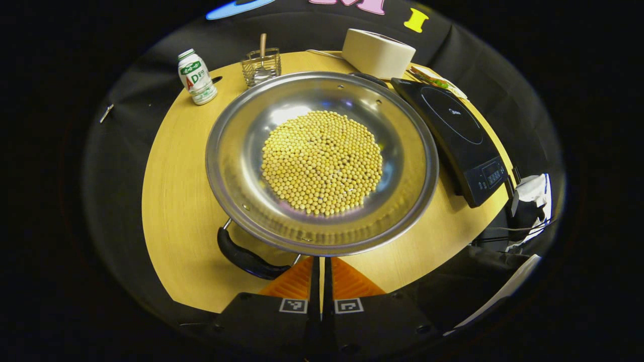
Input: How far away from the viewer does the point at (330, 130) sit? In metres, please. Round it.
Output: 0.21
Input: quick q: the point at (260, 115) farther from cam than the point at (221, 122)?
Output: Yes
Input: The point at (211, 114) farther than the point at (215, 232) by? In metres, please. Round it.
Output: 0.07
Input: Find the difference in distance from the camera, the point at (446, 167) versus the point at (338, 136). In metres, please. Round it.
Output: 0.04
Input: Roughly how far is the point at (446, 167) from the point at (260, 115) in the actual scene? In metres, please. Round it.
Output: 0.33
